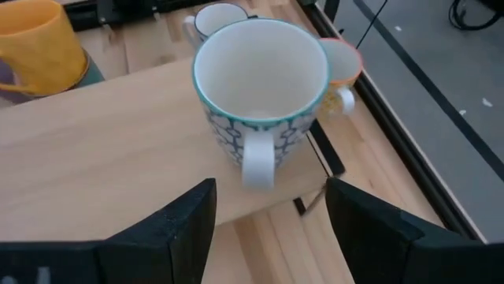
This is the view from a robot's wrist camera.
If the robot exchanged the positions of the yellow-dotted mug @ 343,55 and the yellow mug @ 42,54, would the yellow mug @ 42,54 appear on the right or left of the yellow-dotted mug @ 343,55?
right
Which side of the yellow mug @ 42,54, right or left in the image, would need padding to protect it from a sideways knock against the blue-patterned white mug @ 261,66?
right
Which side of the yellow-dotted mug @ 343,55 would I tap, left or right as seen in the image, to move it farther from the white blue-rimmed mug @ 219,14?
left
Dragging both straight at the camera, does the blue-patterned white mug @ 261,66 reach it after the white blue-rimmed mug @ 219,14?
no
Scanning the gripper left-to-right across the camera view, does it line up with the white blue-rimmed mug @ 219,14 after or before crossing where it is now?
before
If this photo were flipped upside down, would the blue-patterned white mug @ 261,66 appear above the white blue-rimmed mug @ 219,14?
yes
